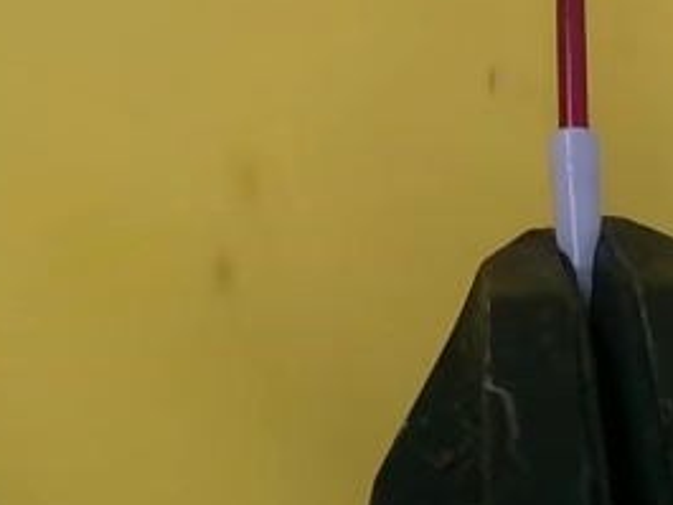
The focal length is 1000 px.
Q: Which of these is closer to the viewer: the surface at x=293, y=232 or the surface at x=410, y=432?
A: the surface at x=410, y=432
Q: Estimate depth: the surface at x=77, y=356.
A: 123mm
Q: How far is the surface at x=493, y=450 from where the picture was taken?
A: 67mm
